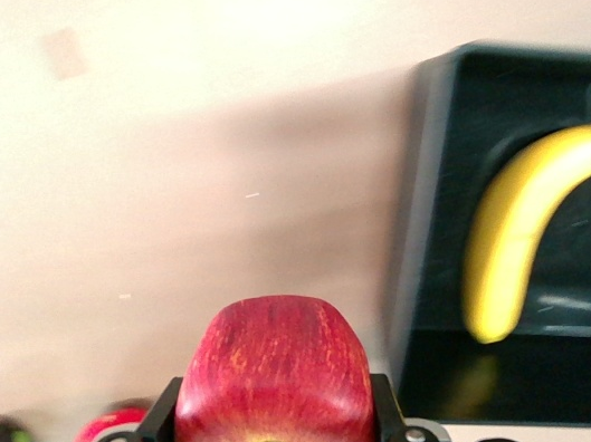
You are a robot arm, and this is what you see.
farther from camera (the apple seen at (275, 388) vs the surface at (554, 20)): the surface at (554, 20)
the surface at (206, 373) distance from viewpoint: 12 centimeters
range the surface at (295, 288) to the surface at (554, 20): 27 centimeters
